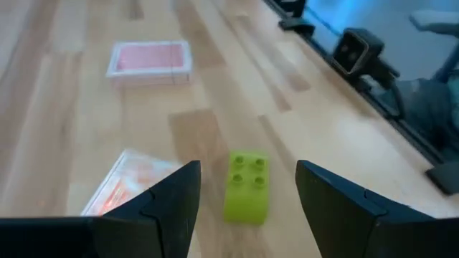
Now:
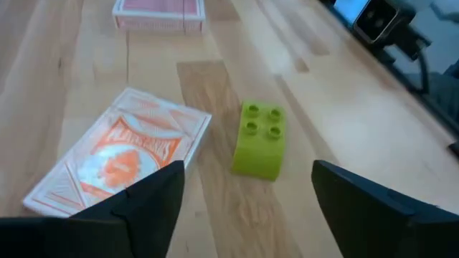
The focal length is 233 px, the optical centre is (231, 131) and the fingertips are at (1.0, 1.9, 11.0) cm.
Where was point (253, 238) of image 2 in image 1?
out of view
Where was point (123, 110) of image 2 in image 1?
[122, 173]
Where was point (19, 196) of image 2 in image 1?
out of view
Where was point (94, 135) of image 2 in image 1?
[100, 198]
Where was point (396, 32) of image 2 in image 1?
[368, 64]
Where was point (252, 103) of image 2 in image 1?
[238, 154]
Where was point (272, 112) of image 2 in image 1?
[256, 162]
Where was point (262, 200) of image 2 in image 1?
[252, 246]
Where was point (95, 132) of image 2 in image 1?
[101, 195]
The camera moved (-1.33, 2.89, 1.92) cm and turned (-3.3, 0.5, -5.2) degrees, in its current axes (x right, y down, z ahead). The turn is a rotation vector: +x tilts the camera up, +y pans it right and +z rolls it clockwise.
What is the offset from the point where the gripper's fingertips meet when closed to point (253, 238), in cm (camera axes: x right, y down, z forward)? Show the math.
Match in image 1: out of view, so can't triangulate
Estimated depth: about 13.5 cm
Right of the camera = (x - centre x) * depth / focal length = (253 - 231) * 13.5 / 233 = 1.3 cm
Down from the camera = (y - centre y) * depth / focal length = (238 - 131) * 13.5 / 233 = 6.2 cm
From the fingertips = (right, down, depth) - fingertips = (1.3, 6.2, 13.5) - (1.0, 1.9, 11.0) = (0.3, 4.3, 2.5) cm
Between the fingers? no
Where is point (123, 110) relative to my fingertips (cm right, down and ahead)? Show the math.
Match in image 1: (122, 173)
Lens distortion: small
With the camera's turn undone = (122, 173) rotated by (3.3, -0.5, 5.2) degrees = (118, 149)
Parallax in y = 149 - 110 = 39 px
Pixels from centre = 149 - 131 = 18 px
Depth = (focal length * move down - pixels from centre * move ahead) / parallax = (233 * 2.89 - 18 * 1.92) / 39 = (673.37 - 34.56) / 39 = 638.81 / 39 = 16.4 cm
Right of the camera = (x - centre x) * depth / focal length = (123 - 231) * 16.4 / 233 = -7.6 cm
Down from the camera = (y - centre y) * depth / focal length = (110 - 131) * 16.4 / 233 = -1.5 cm
From the fingertips = (right, down, depth) - fingertips = (-7.6, -1.5, 16.4) - (1.0, 1.9, 11.0) = (-8.6, -3.4, 5.4) cm
Between the fingers? no
